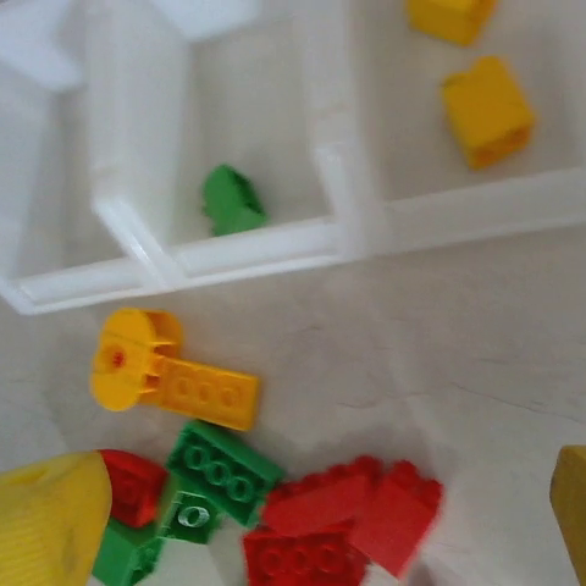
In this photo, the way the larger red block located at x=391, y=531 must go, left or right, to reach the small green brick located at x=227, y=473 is left.
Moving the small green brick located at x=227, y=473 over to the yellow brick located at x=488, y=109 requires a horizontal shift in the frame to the right.
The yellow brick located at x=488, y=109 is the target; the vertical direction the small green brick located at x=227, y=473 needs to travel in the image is up.
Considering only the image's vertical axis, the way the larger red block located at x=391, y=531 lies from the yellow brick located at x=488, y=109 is down.
